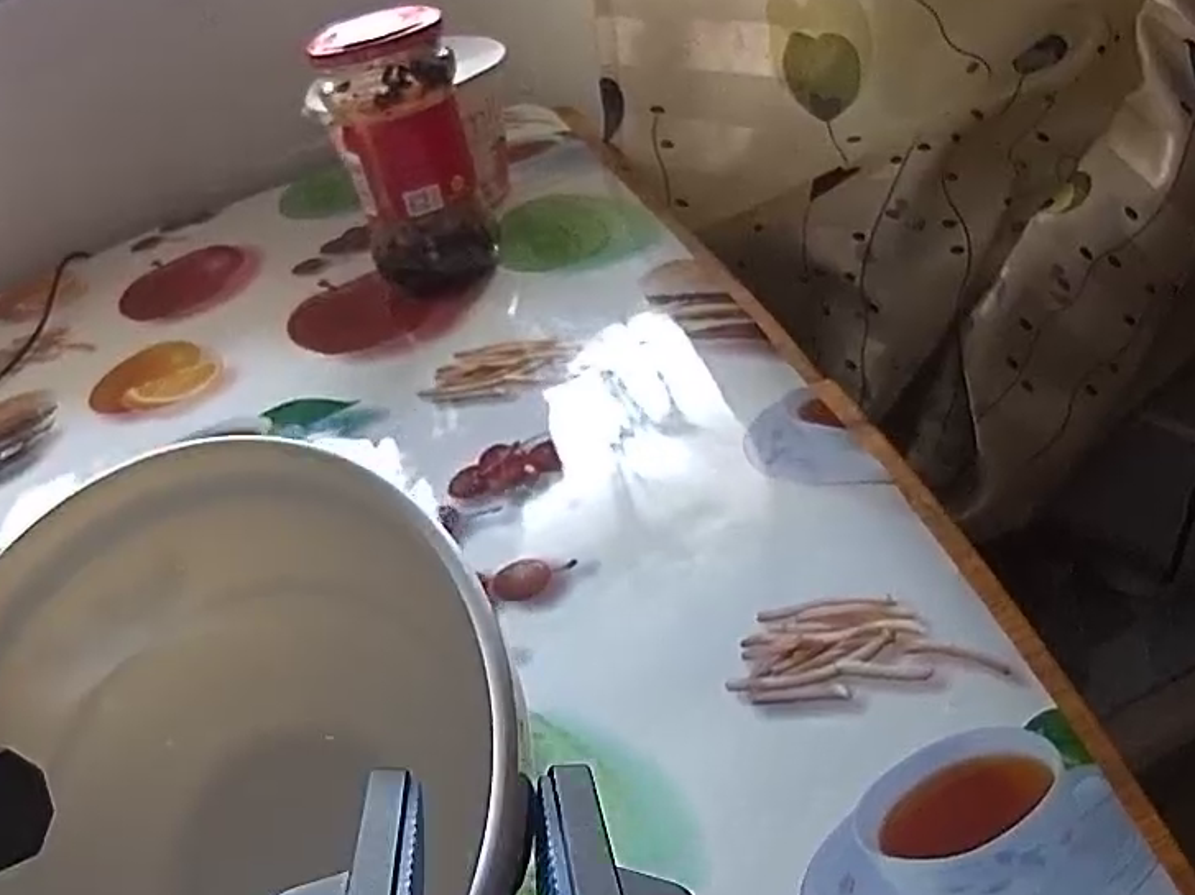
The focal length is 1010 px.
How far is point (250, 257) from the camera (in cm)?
59.5
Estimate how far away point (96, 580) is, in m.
0.166
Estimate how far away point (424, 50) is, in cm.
42.3
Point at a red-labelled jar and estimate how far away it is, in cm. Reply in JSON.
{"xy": [387, 74], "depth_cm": 42.2}
